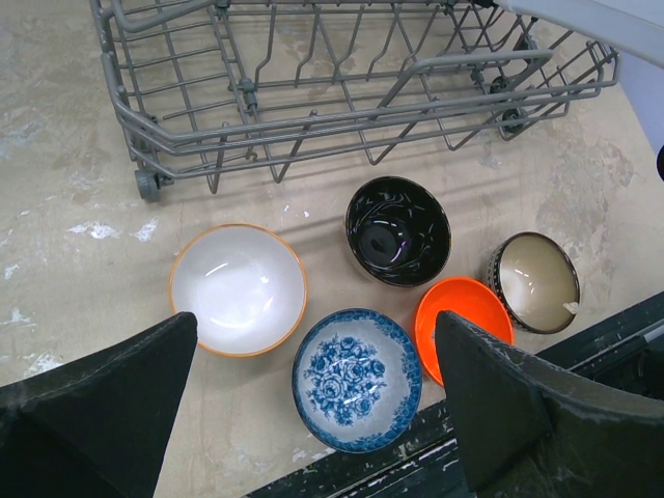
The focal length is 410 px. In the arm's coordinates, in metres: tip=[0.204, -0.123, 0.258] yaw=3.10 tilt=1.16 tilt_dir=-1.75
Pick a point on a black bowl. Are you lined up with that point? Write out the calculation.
Black bowl: at (397, 225)
Going straight down, the gripper lands at: (249, 353)
Offset right in the picture ≈ 0.153 m
Offset up in the picture ≈ 0.140 m
Picture right, in the arm's axes = (cos(yaw), sin(yaw)) = (cos(3.10), sin(3.10)) = (-0.999, 0.042)
Picture up, in the arm's axes = (-sin(yaw), cos(yaw)) = (-0.042, -0.999)
Move = offset right * picture right + offset up * picture up = 0.153 * (-0.999, 0.042) + 0.140 * (-0.042, -0.999) = (-0.159, -0.133) m
New position = tip + move = (0.204, -0.123) + (-0.159, -0.133) = (0.045, -0.256) m
Length of the move = sqrt((-0.159)^2 + (-0.133)^2) = 0.207 m
Lined up (within 0.02 m)? 0.207 >= 0.02, so no
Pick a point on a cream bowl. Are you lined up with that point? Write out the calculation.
Cream bowl: at (239, 277)
Going straight down, the gripper lands at: (249, 353)
Offset right in the picture ≈ -0.010 m
Offset up in the picture ≈ 0.070 m
Picture right, in the arm's axes = (cos(yaw), sin(yaw)) = (cos(3.10), sin(3.10)) = (-0.999, 0.042)
Picture up, in the arm's axes = (-sin(yaw), cos(yaw)) = (-0.042, -0.999)
Move = offset right * picture right + offset up * picture up = -0.010 * (-0.999, 0.042) + 0.070 * (-0.042, -0.999) = (0.007, -0.070) m
New position = tip + move = (0.204, -0.123) + (0.007, -0.070) = (0.211, -0.193) m
Length of the move = sqrt(0.007^2 + (-0.070)^2) = 0.070 m
Lined up (within 0.02 m)? 0.070 >= 0.02, so no
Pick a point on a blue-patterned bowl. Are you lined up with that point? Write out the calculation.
Blue-patterned bowl: at (356, 368)
Going straight down, the gripper lands at: (249, 353)
Offset right in the picture ≈ 0.108 m
Offset up in the picture ≈ -0.008 m
Picture right, in the arm's axes = (cos(yaw), sin(yaw)) = (cos(3.10), sin(3.10)) = (-0.999, 0.042)
Picture up, in the arm's axes = (-sin(yaw), cos(yaw)) = (-0.042, -0.999)
Move = offset right * picture right + offset up * picture up = 0.108 * (-0.999, 0.042) + (-0.008) * (-0.042, -0.999) = (-0.108, 0.013) m
New position = tip + move = (0.204, -0.123) + (-0.108, 0.013) = (0.096, -0.110) m
Length of the move = sqrt((-0.108)^2 + 0.013^2) = 0.109 m
Lined up (within 0.02 m)? 0.109 >= 0.02, so no
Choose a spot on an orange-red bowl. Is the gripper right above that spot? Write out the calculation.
Orange-red bowl: at (464, 296)
Going straight down, the gripper lands at: (249, 353)
Offset right in the picture ≈ 0.218 m
Offset up in the picture ≈ 0.064 m
Picture right, in the arm's axes = (cos(yaw), sin(yaw)) = (cos(3.10), sin(3.10)) = (-0.999, 0.042)
Picture up, in the arm's axes = (-sin(yaw), cos(yaw)) = (-0.042, -0.999)
Move = offset right * picture right + offset up * picture up = 0.218 * (-0.999, 0.042) + 0.064 * (-0.042, -0.999) = (-0.220, -0.055) m
New position = tip + move = (0.204, -0.123) + (-0.220, -0.055) = (-0.016, -0.178) m
Length of the move = sqrt((-0.220)^2 + (-0.055)^2) = 0.227 m
Lined up (within 0.02 m)? 0.227 >= 0.02, so no
